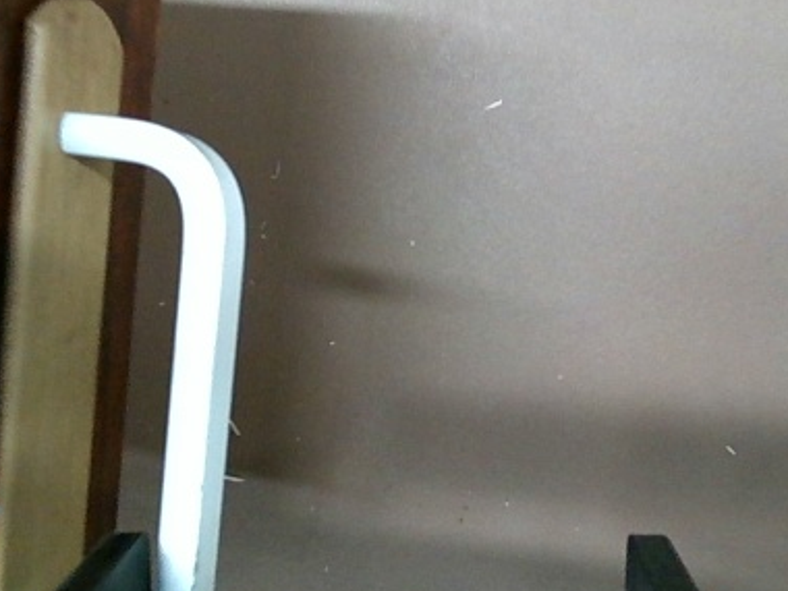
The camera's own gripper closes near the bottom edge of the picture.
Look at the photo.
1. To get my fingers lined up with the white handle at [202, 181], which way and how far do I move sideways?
left by 0.031 m
